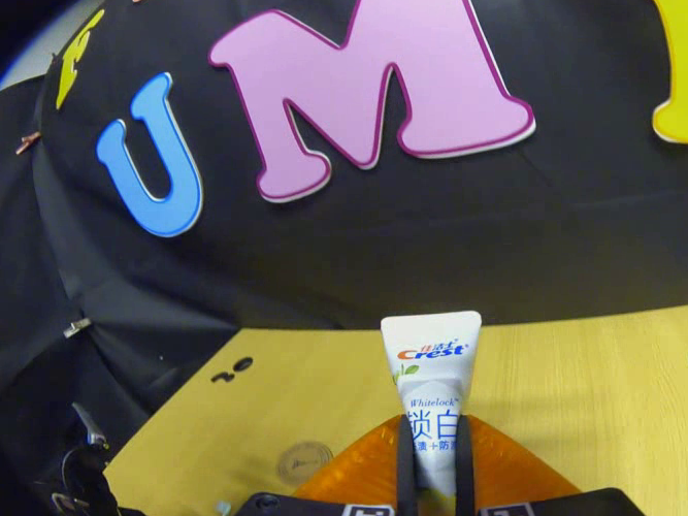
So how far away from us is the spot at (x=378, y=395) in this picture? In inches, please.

18.1

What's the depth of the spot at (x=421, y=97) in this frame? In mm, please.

310

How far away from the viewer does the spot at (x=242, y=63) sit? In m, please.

0.352

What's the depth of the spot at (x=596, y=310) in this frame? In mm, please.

390

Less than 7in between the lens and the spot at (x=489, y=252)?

no

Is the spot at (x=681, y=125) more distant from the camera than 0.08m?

yes

